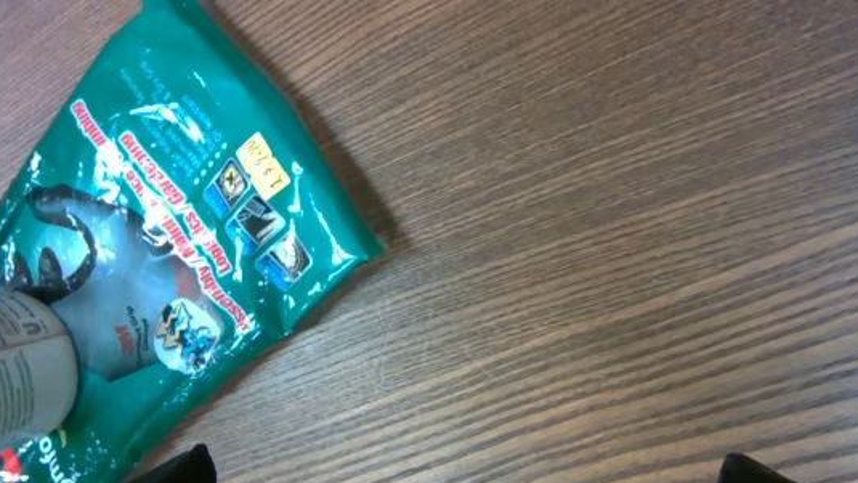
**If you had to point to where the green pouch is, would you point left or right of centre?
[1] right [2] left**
2

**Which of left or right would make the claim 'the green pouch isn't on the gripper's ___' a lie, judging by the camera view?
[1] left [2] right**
1

